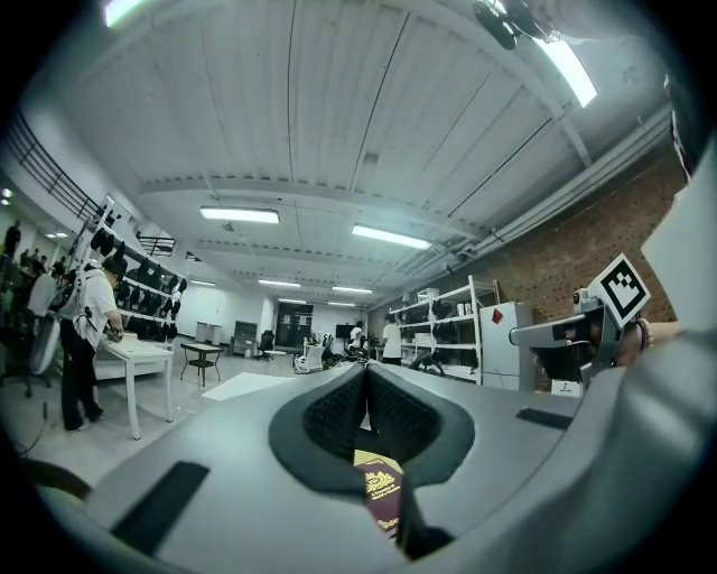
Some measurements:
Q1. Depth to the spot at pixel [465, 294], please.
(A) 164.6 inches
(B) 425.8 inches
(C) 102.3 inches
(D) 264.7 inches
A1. (C)

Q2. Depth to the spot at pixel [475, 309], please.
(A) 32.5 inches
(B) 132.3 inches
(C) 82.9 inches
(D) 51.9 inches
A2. (C)

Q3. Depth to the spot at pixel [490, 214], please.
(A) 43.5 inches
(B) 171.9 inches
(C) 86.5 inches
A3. (C)

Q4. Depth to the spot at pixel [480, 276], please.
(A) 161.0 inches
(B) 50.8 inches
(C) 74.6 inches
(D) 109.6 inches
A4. (D)

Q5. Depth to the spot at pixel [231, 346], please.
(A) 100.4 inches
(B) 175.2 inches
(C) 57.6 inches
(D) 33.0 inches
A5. (B)

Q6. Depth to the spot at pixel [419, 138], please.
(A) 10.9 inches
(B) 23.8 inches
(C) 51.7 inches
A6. (C)

